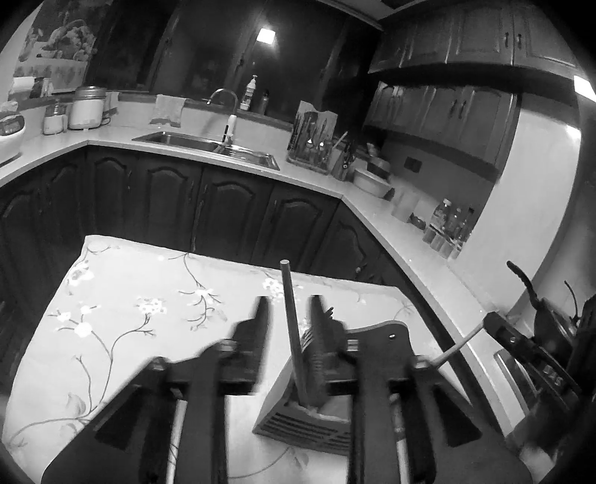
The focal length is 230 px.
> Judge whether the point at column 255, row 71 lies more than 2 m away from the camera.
No.
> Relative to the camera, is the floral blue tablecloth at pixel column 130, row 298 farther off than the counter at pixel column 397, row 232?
No.
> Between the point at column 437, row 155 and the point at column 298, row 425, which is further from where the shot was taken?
point at column 437, row 155
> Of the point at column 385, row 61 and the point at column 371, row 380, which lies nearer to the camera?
point at column 371, row 380
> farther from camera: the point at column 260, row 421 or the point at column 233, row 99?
point at column 233, row 99
